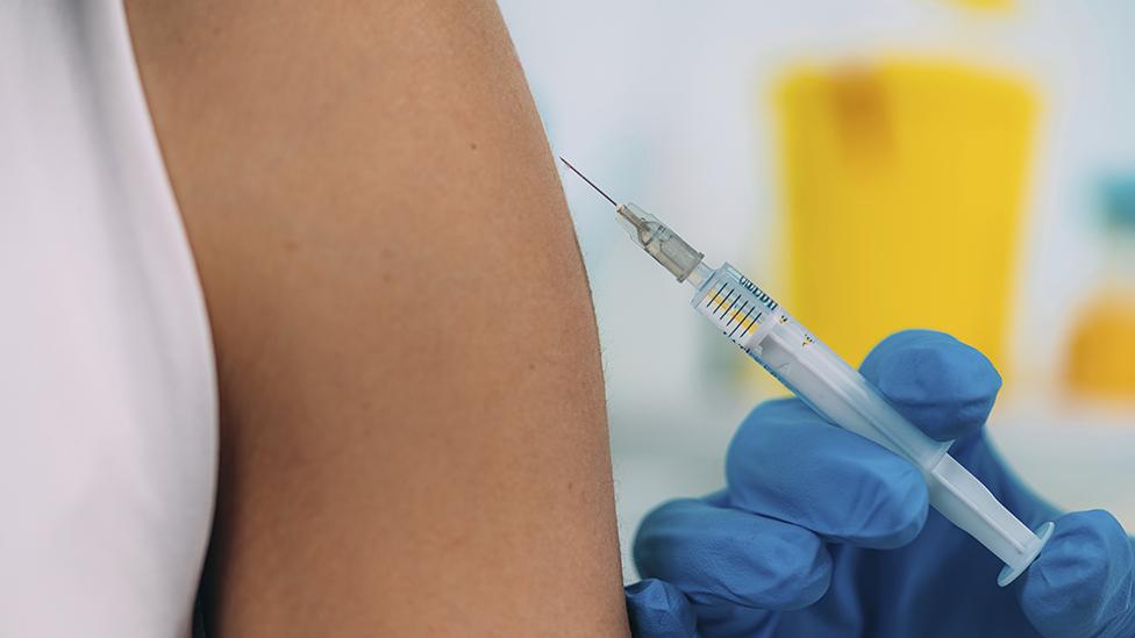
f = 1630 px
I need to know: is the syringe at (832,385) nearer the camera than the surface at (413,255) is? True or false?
False
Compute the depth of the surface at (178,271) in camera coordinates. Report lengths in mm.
250 mm
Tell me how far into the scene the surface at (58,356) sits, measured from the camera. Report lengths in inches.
9.8 in
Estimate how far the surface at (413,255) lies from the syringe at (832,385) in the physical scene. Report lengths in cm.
9.0 cm
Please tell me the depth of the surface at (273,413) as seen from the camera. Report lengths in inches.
10.0 in
